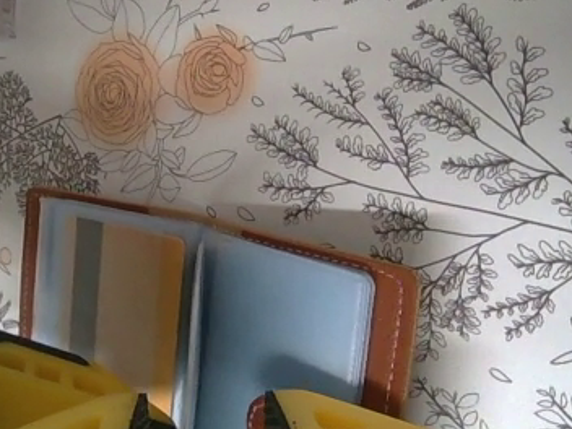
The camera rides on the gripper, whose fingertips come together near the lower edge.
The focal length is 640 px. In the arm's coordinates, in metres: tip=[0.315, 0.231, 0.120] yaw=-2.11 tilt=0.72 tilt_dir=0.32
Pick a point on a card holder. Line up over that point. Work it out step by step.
Card holder: at (301, 333)
Where the gripper would land: (388, 313)
Gap right in the picture ≈ -0.025 m
Gap up in the picture ≈ -0.008 m
Picture right, in the arm's axes = (cos(yaw), sin(yaw)) = (cos(-2.11), sin(-2.11)) = (-0.513, -0.858)
Picture up, in the arm's axes = (-sin(yaw), cos(yaw)) = (0.858, -0.513)
Move = gap right × picture right + gap up × picture up = -0.025 × (-0.513, -0.858) + (-0.008) × (0.858, -0.513) = (0.006, 0.026) m
New position = tip + move = (0.315, 0.231) + (0.006, 0.026) = (0.321, 0.257) m
Length of the move = √(0.006² + 0.026²) = 0.027 m
Lined up before the move (within 0.02 m)? 0.027 ≥ 0.02, so no
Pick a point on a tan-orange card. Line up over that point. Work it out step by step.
Tan-orange card: at (135, 296)
Where the gripper would land: (388, 313)
Gap right in the picture ≈ -0.089 m
Gap up in the picture ≈ -0.003 m
Picture right, in the arm's axes = (cos(yaw), sin(yaw)) = (cos(-2.11), sin(-2.11)) = (-0.513, -0.858)
Picture up, in the arm's axes = (-sin(yaw), cos(yaw)) = (0.858, -0.513)
Move = gap right × picture right + gap up × picture up = -0.089 × (-0.513, -0.858) + (-0.003) × (0.858, -0.513) = (0.043, 0.078) m
New position = tip + move = (0.315, 0.231) + (0.043, 0.078) = (0.358, 0.309) m
Length of the move = √(0.043² + 0.078²) = 0.089 m
Lined up before the move (within 0.02 m)? 0.089 ≥ 0.02, so no
